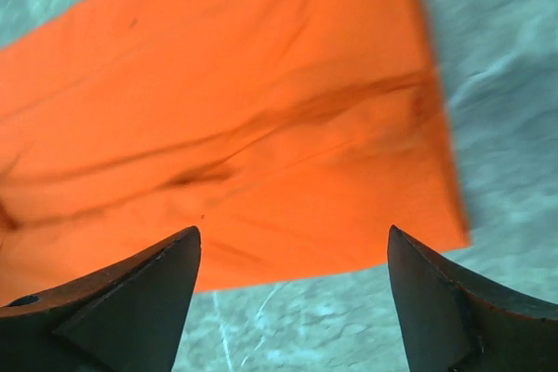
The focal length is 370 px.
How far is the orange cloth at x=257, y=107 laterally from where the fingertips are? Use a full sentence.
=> The horizontal offset in the image from the tool tip to the orange cloth at x=257, y=107 is 2.4 cm left.
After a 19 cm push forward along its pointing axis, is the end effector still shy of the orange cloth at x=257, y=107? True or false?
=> False
